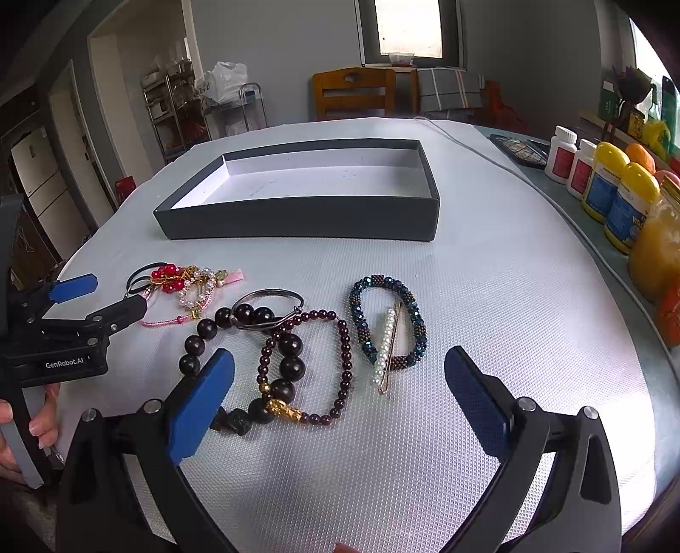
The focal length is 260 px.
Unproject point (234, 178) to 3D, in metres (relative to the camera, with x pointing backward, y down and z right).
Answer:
(-0.359, -0.154, -0.158)

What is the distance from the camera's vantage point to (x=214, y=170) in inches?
13.21

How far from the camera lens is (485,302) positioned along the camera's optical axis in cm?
16.2

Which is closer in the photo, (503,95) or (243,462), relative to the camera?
(243,462)

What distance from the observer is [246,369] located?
14.6 cm

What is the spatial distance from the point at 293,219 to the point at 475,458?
0.709 feet

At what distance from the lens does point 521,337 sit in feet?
0.45

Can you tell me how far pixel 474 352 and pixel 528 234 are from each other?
0.16 m

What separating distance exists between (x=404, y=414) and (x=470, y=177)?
310 millimetres

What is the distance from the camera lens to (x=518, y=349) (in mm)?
133

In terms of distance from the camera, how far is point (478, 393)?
74 millimetres

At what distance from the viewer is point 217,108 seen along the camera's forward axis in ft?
3.36

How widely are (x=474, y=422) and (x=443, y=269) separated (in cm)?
13.3

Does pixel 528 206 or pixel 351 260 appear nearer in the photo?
pixel 351 260

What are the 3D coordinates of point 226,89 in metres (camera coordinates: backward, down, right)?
(-0.919, -0.906, -0.528)

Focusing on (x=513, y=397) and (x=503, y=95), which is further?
(x=503, y=95)

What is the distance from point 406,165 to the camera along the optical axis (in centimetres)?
31.9

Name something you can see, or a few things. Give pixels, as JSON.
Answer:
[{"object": "blue bead bracelet", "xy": [384, 325]}, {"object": "big dark bead bracelet", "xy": [289, 361]}]
